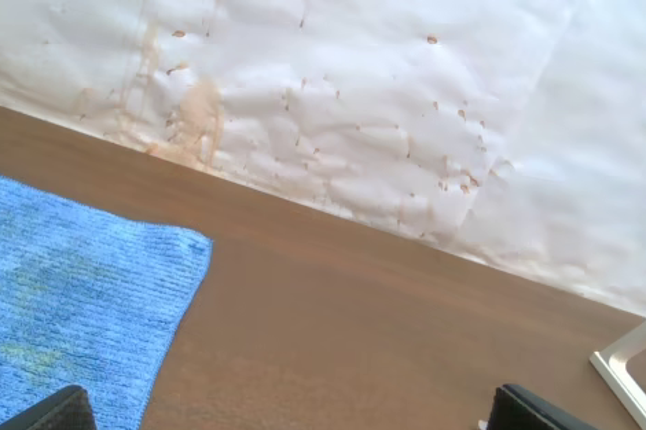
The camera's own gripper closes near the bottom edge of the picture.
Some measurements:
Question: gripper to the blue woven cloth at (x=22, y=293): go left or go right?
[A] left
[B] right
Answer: A

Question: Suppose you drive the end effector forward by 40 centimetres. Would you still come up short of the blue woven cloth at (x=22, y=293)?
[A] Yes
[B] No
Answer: B

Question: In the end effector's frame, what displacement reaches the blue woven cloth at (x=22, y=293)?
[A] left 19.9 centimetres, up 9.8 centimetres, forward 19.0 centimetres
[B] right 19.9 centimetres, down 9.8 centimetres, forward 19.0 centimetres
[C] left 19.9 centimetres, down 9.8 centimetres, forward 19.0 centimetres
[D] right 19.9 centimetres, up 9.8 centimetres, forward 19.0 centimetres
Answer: C

